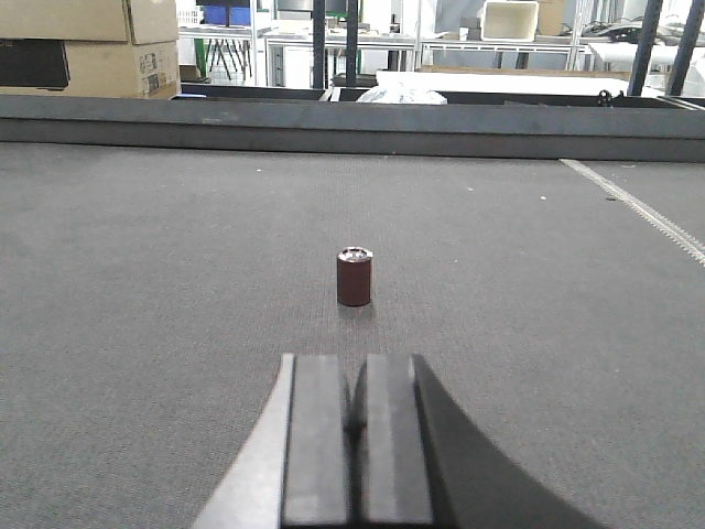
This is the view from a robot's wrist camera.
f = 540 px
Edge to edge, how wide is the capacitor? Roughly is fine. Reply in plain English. The capacitor: about 1 in.
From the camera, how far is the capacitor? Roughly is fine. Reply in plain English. I'd say 17 in.
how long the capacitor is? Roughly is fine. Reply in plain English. Looks like 2 in.
